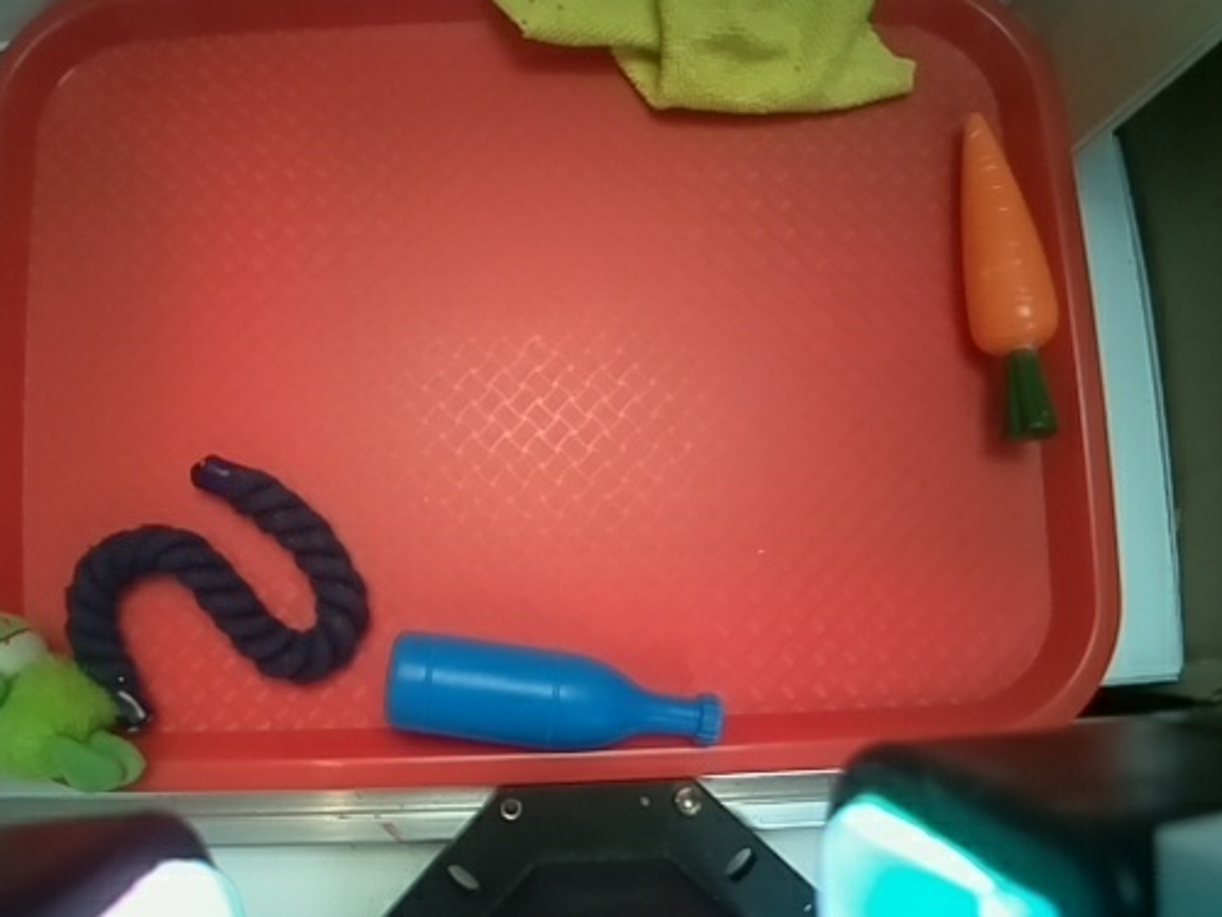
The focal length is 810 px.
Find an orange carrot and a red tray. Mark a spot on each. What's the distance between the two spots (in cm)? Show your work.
Orange carrot: at (1008, 260), depth ≈ 26.1 cm
Red tray: at (534, 301), depth ≈ 27.3 cm
Difference in the image plane ≈ 16.0 cm
Depth difference = 27.3 - 26.1 = 1.2 cm
Straight-line distance = sqrt(difference in the image plane^2 + depth difference^2) = sqrt(16.0^2 + 1.2^2) = 16.0 cm
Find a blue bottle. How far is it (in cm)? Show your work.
Pixel: (543, 695)
Edges: (390, 679), (722, 724)
Apparent size = sqrt((722 - 390)^2 + (724 - 679)^2) = 335 px
Physical size ≈ 10.3 cm
Distance = focal length * physical size / apparent size = 810 * 10.3 / 335 = 24.9 cm
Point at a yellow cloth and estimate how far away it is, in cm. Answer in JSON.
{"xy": [714, 35], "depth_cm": 26.0}
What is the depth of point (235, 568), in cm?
26.5
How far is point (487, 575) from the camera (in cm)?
26.9
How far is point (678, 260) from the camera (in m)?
0.28
